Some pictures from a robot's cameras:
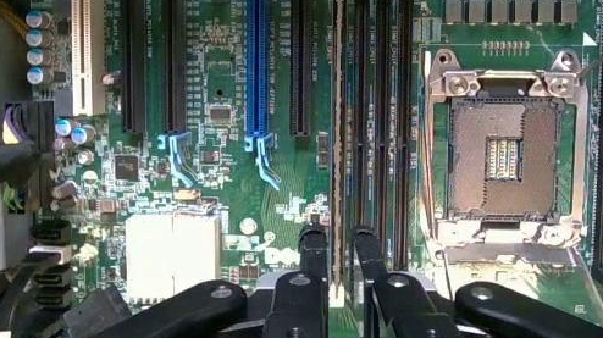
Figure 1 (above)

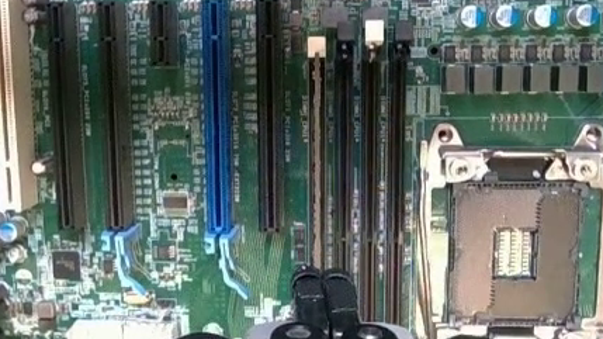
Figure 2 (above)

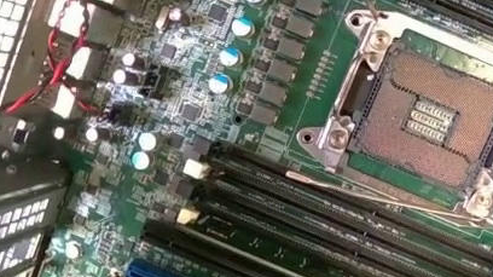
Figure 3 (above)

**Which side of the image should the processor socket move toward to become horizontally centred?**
left

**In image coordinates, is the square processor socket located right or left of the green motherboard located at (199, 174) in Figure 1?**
right

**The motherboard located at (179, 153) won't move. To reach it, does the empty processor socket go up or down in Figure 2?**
up

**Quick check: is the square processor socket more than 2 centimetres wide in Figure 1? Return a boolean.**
true

